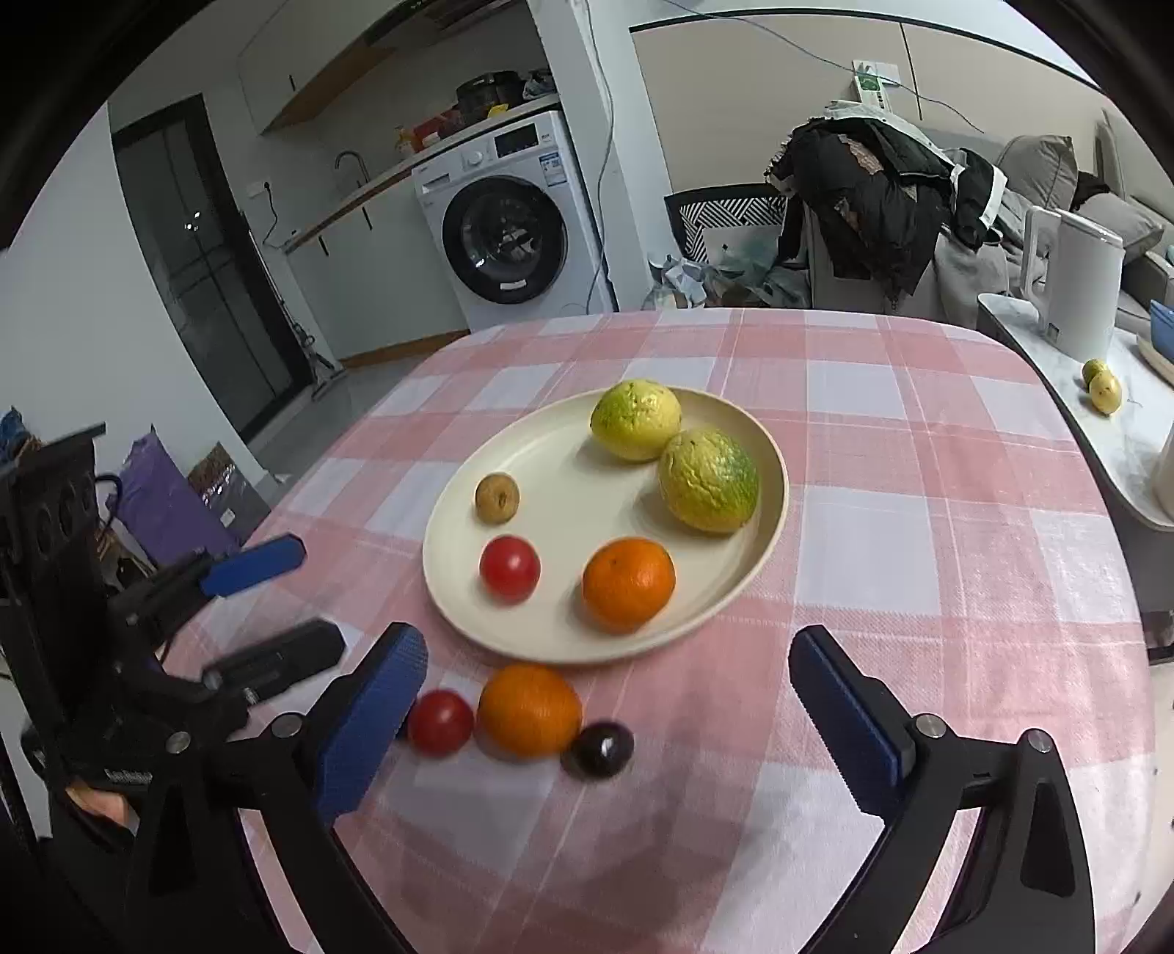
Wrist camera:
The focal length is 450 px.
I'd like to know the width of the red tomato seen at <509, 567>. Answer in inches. 1.2 in
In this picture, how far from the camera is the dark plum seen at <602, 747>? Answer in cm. 14.3 cm
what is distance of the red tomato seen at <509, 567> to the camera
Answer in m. 0.205 m
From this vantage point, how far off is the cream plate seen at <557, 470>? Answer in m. 0.288 m
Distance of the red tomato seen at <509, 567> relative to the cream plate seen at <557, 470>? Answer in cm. 9.9 cm
